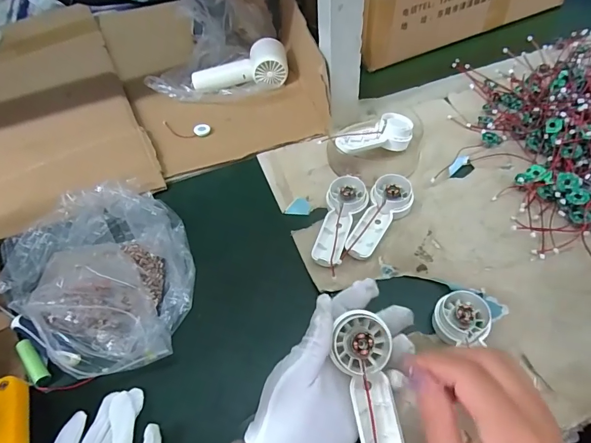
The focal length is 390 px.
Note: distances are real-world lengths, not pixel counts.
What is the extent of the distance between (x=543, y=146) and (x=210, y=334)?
44.4 cm

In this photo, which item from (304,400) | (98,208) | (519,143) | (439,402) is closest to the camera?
(439,402)

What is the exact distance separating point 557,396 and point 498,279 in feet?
0.362

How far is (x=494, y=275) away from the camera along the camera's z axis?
39.1 cm

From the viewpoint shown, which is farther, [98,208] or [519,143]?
[519,143]

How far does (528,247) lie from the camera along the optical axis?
40.6 cm

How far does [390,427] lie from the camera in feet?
0.945

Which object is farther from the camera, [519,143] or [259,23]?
[259,23]

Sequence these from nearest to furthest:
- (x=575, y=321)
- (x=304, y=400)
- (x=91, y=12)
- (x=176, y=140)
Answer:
(x=304, y=400)
(x=575, y=321)
(x=176, y=140)
(x=91, y=12)

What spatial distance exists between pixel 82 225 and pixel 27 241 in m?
0.057

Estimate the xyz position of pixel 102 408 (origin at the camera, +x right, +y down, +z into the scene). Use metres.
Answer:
(-0.169, 0.164, 0.340)

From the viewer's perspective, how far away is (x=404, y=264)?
1.337 ft

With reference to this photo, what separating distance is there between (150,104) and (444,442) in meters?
0.591

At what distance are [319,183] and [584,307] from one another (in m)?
0.300

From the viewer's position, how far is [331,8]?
0.413 meters

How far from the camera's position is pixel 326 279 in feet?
1.301

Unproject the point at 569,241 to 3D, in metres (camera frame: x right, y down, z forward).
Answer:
(0.280, 0.021, 0.396)

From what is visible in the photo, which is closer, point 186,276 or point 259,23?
point 186,276

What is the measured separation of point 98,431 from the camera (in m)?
0.330

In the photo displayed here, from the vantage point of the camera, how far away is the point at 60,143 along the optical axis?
559 mm

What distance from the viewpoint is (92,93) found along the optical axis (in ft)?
2.192

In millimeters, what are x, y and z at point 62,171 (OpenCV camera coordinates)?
(-313, -67, 521)

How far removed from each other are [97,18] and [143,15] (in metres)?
0.173
